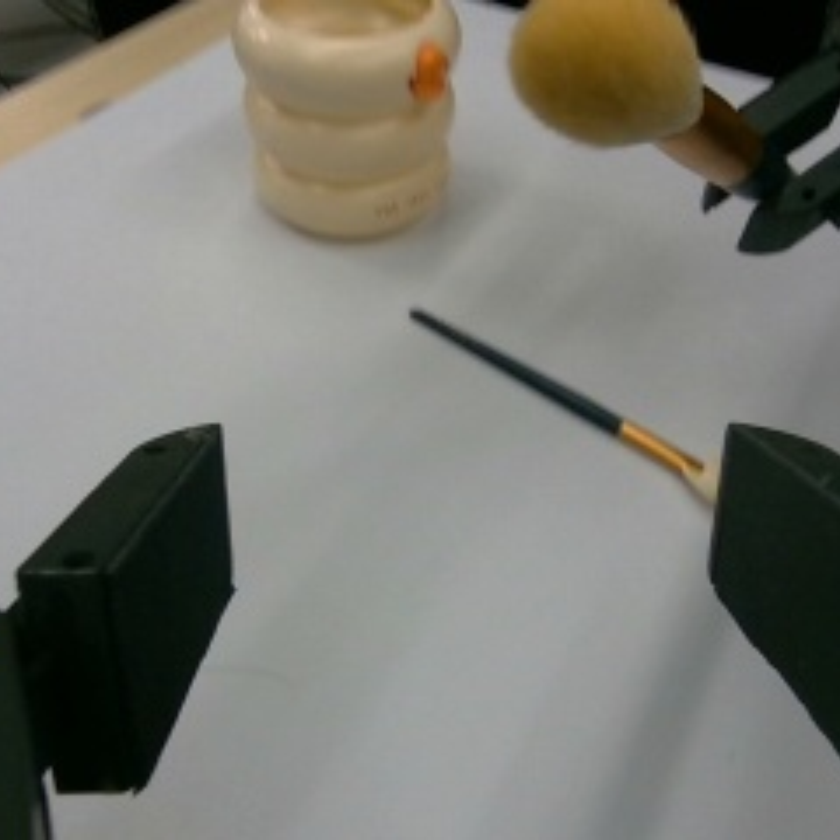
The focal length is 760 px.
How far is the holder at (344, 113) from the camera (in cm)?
34.8
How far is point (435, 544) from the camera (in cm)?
27.2
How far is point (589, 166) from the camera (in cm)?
42.7
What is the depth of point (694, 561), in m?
0.271
